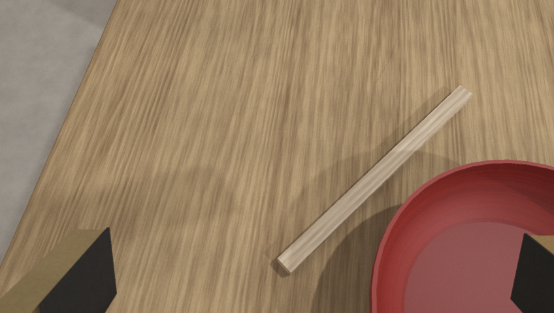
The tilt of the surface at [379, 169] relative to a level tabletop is 0 deg.
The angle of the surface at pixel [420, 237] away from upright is 58 deg.
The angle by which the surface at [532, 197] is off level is 50 deg.
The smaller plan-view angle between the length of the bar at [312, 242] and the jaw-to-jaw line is 44 deg.
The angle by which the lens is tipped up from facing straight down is 27 deg.
